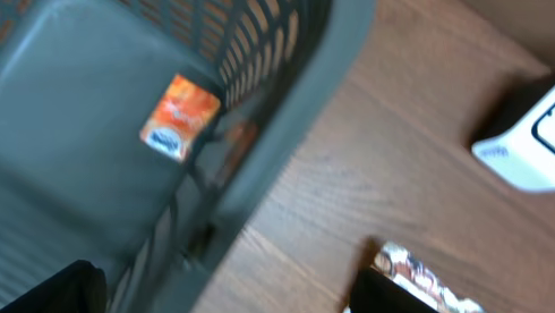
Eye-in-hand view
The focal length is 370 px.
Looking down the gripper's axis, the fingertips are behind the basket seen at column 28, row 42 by 13 inches.
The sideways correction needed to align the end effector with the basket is 8 inches left.
